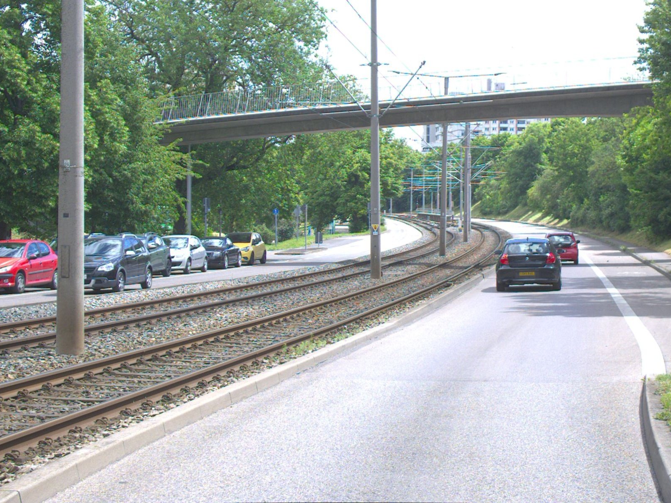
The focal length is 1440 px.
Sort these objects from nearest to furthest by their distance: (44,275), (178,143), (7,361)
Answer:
1. (7,361)
2. (44,275)
3. (178,143)

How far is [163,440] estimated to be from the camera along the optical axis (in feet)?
33.2

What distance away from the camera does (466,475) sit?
8955 millimetres

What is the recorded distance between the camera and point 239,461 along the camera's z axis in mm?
9535

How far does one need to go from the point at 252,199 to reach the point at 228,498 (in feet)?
228

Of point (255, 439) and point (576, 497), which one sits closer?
point (576, 497)

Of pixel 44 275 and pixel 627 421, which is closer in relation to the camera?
pixel 627 421

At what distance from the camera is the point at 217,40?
7200 cm

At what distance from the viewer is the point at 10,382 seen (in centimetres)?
1548

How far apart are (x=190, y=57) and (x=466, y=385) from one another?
197 feet

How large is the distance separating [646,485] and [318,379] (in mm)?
6574

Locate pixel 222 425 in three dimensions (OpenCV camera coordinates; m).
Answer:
(-0.88, 1.36, 11.31)

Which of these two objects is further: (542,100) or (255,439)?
(542,100)

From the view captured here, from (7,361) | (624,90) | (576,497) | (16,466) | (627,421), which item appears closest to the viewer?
(576,497)

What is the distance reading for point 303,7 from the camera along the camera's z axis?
243 feet

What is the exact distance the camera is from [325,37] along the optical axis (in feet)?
247

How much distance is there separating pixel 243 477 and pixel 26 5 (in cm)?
3985

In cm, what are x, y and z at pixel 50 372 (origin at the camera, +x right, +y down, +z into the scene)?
(-328, 139, 1657)

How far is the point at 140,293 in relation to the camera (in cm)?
3328

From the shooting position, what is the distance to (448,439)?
10533 millimetres

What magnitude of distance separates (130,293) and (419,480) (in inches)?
976

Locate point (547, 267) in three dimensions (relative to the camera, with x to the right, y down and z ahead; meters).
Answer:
(5.46, 0.40, 37.10)

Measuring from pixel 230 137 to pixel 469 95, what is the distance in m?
12.6
